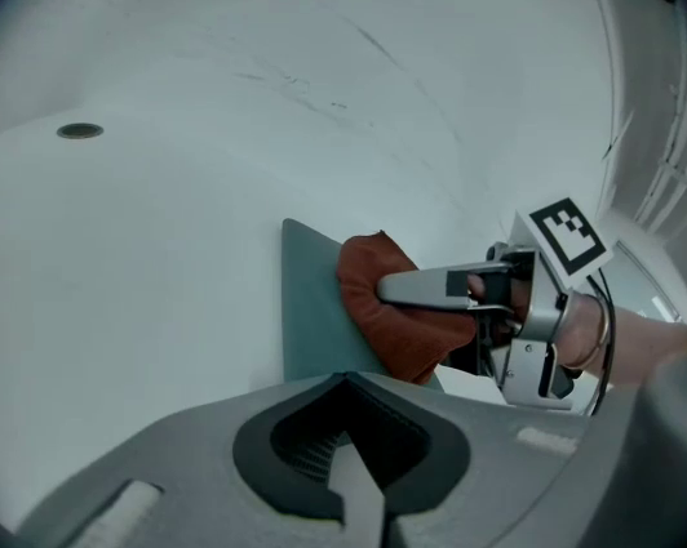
(1) If I'm looking through this camera, how far away is the cloth at (384,326)? [m] Roughly is fine. Tell me briefly.
Solution: Its depth is about 0.15 m.
(2) Point (310,239) is less than 0.09 m from camera, true?
Solution: nope
(3) How much distance lies between point (310,239) and the cloth at (384,326), point to point? [m] Roughly is fine. Tell me briefly.
Solution: The distance is about 0.12 m.
